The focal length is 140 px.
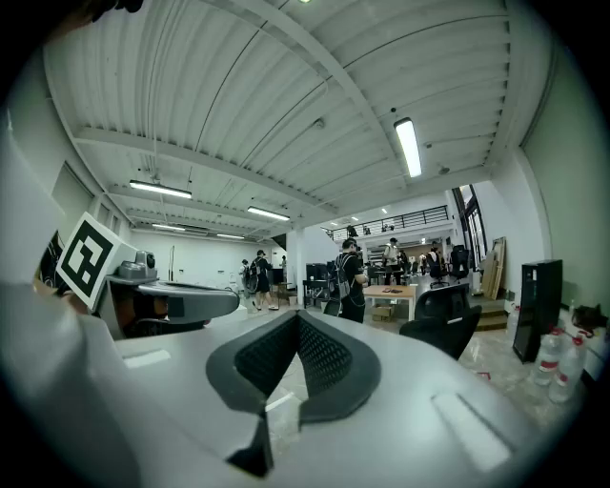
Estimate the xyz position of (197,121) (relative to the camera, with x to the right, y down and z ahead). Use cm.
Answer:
(-124.1, -141.2, 118.9)

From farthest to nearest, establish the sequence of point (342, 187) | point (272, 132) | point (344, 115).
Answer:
point (342, 187) > point (272, 132) > point (344, 115)

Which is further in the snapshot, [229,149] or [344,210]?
[344,210]

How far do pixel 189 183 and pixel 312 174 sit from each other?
2.505m

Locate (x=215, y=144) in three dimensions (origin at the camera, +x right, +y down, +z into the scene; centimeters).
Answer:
(-120.3, -133.7, 161.4)

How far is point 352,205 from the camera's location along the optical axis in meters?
3.736

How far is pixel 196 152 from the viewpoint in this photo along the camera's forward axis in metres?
1.651

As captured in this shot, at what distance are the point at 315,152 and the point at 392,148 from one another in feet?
3.823

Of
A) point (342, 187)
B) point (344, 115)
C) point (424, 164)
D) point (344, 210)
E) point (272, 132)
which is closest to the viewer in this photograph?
point (344, 115)

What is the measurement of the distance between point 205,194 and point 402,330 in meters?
3.974

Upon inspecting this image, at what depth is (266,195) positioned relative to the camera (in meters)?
3.259

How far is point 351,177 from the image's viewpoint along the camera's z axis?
2.587 metres

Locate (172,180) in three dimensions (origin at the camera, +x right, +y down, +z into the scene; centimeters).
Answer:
(-259.6, -119.8, 219.3)

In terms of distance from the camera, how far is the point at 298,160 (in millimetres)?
2130

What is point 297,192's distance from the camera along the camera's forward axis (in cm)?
306.3

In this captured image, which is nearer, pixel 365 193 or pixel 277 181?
pixel 277 181

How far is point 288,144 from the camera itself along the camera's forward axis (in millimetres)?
1785

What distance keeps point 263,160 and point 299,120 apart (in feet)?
2.975

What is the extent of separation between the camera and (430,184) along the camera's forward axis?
2.387m

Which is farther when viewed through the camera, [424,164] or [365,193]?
[365,193]

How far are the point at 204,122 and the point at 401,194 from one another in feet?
12.541

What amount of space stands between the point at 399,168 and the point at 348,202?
170.2cm

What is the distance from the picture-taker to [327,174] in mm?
2520
